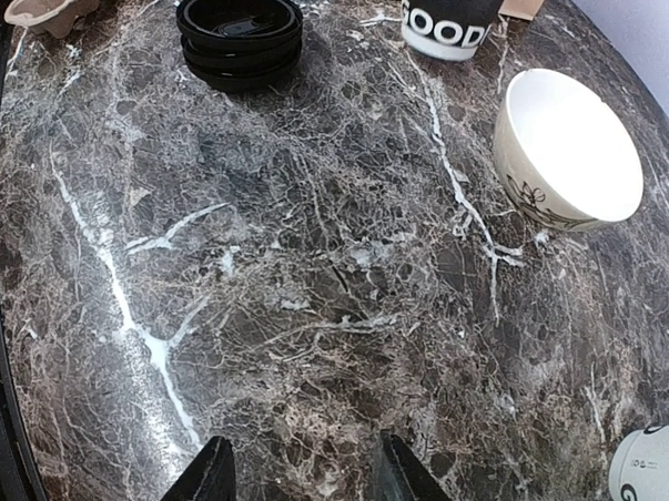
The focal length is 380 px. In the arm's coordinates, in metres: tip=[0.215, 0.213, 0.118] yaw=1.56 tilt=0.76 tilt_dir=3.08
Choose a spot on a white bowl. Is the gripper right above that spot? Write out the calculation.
White bowl: pixel (566, 160)
Where the gripper would land: (295, 417)
Error right in the image: about 0.204 m
Error up in the image: about 0.167 m
Image right, in the arm's axes = (cos(yaw), sin(yaw)) = (cos(1.56), sin(1.56)) = (0.011, 1.000)
Image up, in the arm's axes = (-sin(yaw), cos(yaw)) = (-1.000, 0.011)
Move = error right * image right + error up * image up = 0.204 * (0.011, 1.000) + 0.167 * (-1.000, 0.011) = (-0.165, 0.206) m
Goal = tip + move = (0.215, 0.213) + (-0.165, 0.206) = (0.050, 0.419) m
Length of the move = sqrt((-0.165)^2 + 0.206^2) = 0.264 m
Lined up (within 0.02 m)? 0.264 >= 0.02, so no
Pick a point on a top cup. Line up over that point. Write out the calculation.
Top cup: pixel (445, 27)
Where the gripper would land: (295, 417)
Error right in the image: about 0.108 m
Error up in the image: about 0.258 m
Image right, in the arm's axes = (cos(yaw), sin(yaw)) = (cos(1.56), sin(1.56)) = (0.011, 1.000)
Image up, in the arm's axes = (-sin(yaw), cos(yaw)) = (-1.000, 0.011)
Move = error right * image right + error up * image up = 0.108 * (0.011, 1.000) + 0.258 * (-1.000, 0.011) = (-0.257, 0.111) m
Goal = tip + move = (0.215, 0.213) + (-0.257, 0.111) = (-0.042, 0.324) m
Length of the move = sqrt((-0.257)^2 + 0.111^2) = 0.280 m
Lined up already (within 0.02 m)? 0.280 >= 0.02, so no
